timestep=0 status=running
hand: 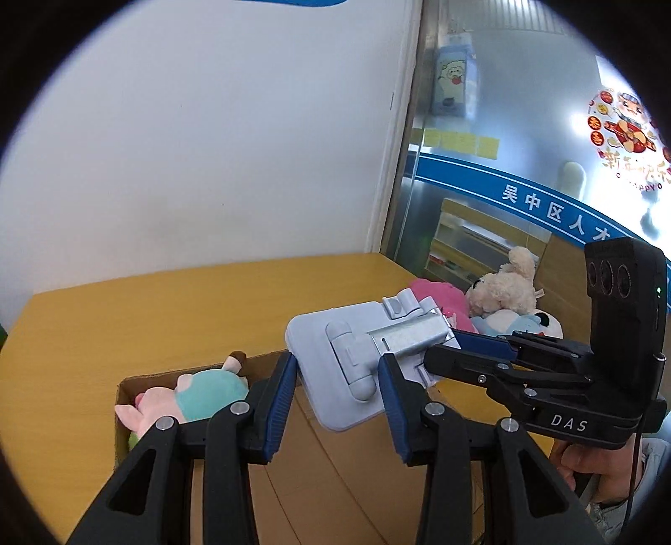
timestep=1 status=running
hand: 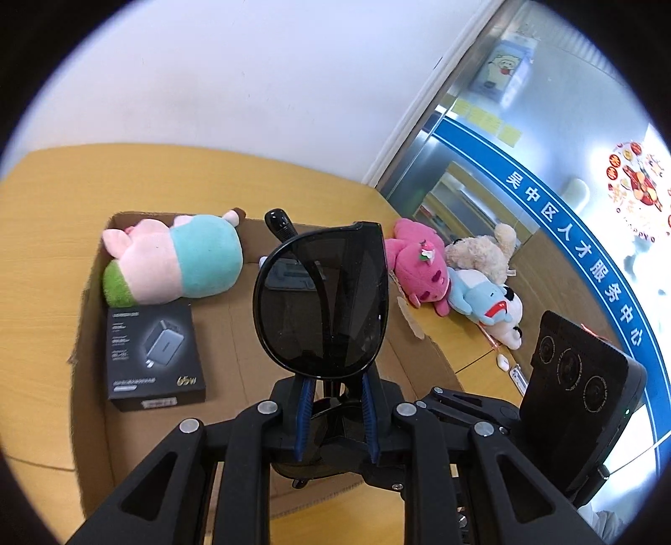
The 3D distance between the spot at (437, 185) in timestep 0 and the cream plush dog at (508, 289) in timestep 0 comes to 50 centimetres.
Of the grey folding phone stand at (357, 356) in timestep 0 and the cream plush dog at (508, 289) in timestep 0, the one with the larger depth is the cream plush dog.
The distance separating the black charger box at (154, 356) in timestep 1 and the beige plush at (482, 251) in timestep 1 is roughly 65 centimetres.
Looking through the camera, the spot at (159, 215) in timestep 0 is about 57 centimetres away.
